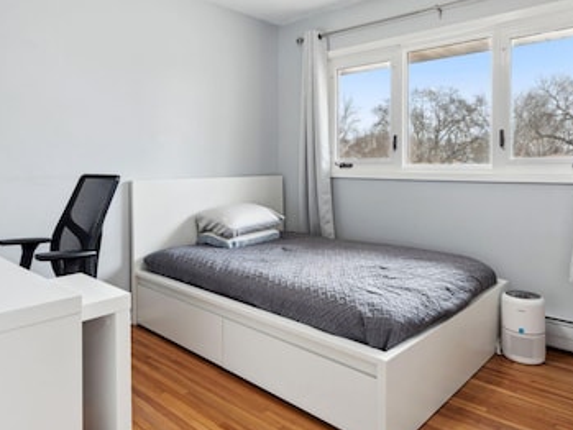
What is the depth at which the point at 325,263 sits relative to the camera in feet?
8.69

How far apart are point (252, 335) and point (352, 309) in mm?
622

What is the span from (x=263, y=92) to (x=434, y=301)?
258cm

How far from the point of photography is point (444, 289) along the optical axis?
2.24m

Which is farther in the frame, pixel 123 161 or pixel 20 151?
pixel 123 161

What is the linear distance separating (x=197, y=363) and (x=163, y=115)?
5.72 ft

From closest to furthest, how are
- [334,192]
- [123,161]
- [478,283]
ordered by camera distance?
[478,283] → [123,161] → [334,192]

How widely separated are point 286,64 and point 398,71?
113 cm

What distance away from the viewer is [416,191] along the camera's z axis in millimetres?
3278

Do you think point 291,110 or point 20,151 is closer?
point 20,151

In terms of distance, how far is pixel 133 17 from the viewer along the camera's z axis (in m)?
2.94

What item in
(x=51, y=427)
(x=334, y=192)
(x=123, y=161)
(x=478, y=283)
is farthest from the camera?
(x=334, y=192)

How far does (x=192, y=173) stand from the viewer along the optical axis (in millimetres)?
3490

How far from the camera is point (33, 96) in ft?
8.33

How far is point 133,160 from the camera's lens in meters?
3.09

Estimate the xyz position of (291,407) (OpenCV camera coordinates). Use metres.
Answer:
(0.02, 0.88, 2.16)

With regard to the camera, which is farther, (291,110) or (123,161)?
(291,110)

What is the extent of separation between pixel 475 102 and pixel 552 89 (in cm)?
47

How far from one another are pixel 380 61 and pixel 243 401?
2.61 m

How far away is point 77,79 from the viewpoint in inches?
107

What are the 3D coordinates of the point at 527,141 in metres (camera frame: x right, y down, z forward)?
(1.55, -0.48, 2.82)

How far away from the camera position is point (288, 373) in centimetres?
215

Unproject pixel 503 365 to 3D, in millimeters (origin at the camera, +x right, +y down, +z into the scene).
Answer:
(1228, 834, 2627)
